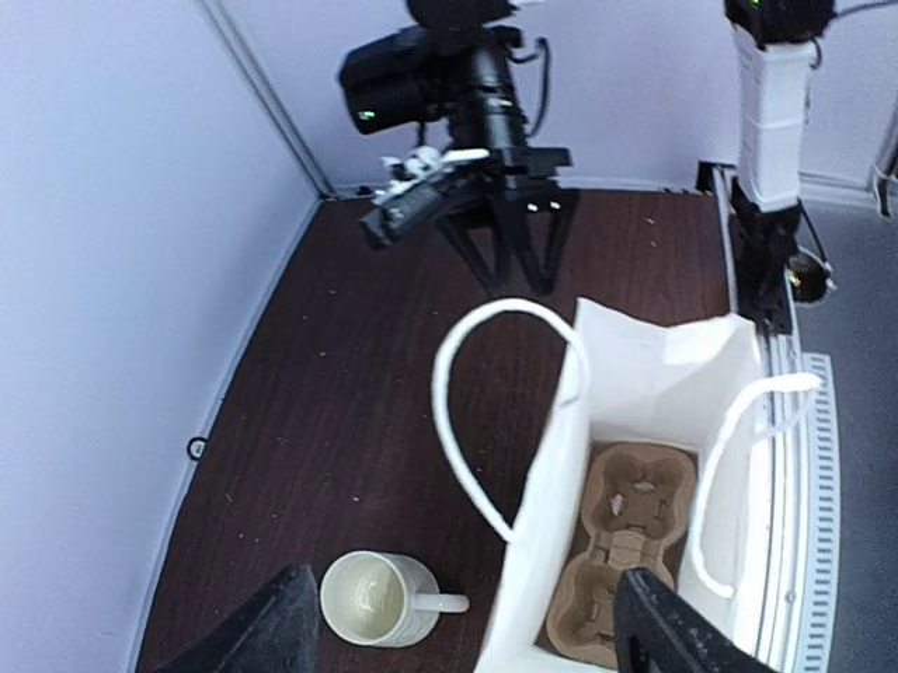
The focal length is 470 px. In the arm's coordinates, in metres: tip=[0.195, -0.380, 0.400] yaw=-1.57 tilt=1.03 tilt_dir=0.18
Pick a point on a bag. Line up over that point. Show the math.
Bag: pixel (640, 382)
Where the gripper would land: (570, 613)
Error right in the picture ≈ 0.069 m
Error up in the picture ≈ 0.143 m
Picture right, in the arm's axes = (cos(yaw), sin(yaw)) = (cos(-1.57), sin(-1.57)) = (0.001, -1.000)
Picture up, in the arm's axes = (-sin(yaw), cos(yaw)) = (1.000, 0.001)
Move = error right * picture right + error up * picture up = 0.069 * (0.001, -1.000) + 0.143 * (1.000, 0.001) = (0.143, -0.069) m
Target = tip + move = (0.195, -0.380) + (0.143, -0.069) = (0.338, -0.449) m
Length of the move = sqrt(0.143^2 + (-0.069)^2) = 0.159 m
Already lined up (within 0.02 m)? 0.159 >= 0.02, so no
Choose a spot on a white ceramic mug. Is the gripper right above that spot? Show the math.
White ceramic mug: pixel (382, 599)
Where the gripper would land: (570, 613)
Error right in the picture ≈ -0.196 m
Error up in the picture ≈ 0.016 m
Picture right, in the arm's axes = (cos(yaw), sin(yaw)) = (cos(-1.57), sin(-1.57)) = (0.001, -1.000)
Picture up, in the arm's axes = (-sin(yaw), cos(yaw)) = (1.000, 0.001)
Move = error right * picture right + error up * picture up = -0.196 * (0.001, -1.000) + 0.016 * (1.000, 0.001) = (0.016, 0.196) m
Target = tip + move = (0.195, -0.380) + (0.016, 0.196) = (0.211, -0.184) m
Length of the move = sqrt(0.016^2 + 0.196^2) = 0.197 m
Lined up (within 0.02 m)? 0.197 >= 0.02, so no
